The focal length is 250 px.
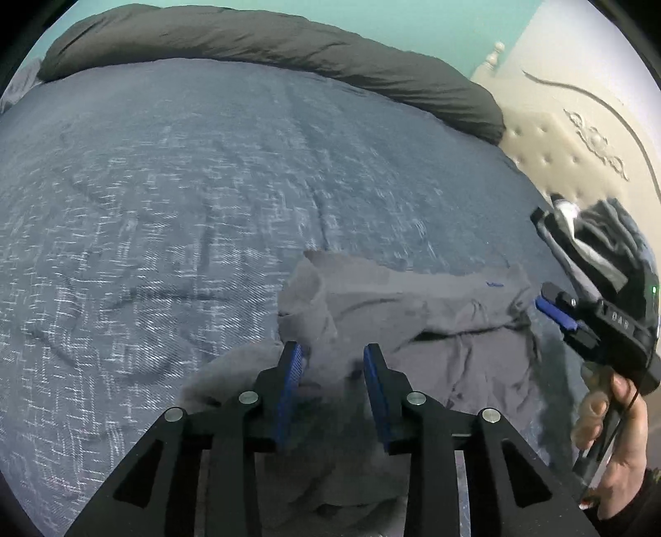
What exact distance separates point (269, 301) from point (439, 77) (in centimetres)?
98.1

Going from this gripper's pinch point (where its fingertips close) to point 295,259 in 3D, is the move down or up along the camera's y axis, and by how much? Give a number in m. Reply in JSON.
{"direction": "up", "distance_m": 0.051}

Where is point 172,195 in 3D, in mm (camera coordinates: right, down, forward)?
(-126, -68, 164)

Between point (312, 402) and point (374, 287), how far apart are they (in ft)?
0.30

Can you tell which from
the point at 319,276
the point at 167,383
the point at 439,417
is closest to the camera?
the point at 439,417

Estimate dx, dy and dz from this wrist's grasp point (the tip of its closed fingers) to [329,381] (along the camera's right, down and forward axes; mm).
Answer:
(-1, 21, 7)

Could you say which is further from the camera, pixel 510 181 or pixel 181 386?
pixel 510 181

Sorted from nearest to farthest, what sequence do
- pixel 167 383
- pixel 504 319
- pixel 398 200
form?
1. pixel 167 383
2. pixel 504 319
3. pixel 398 200

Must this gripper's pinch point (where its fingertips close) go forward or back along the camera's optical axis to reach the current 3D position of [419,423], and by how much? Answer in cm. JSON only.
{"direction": "back", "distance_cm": 6.4}

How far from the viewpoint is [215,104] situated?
273 millimetres

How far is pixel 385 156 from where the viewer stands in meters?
0.35

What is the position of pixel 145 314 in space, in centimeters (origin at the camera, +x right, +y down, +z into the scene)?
(-10.7, 1.9, 11.7)

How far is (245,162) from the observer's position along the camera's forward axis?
217 mm

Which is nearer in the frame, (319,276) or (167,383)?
(167,383)

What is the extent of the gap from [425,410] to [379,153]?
36.2 cm

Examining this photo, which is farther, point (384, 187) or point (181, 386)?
point (384, 187)

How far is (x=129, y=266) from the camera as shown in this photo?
123 millimetres

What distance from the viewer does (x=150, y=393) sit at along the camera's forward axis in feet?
0.33

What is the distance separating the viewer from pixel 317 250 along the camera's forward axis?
18.6 centimetres

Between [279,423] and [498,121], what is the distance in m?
1.21

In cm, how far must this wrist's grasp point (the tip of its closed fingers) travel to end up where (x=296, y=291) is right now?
4.5

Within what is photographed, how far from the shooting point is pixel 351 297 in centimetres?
17.1

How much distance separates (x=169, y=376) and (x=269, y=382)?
6.9 cm

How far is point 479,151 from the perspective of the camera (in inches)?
26.96

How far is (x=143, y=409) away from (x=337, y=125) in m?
0.43

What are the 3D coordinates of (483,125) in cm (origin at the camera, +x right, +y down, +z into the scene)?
(60.1, -62.5, 74.3)

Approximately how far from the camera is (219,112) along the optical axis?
0.856ft
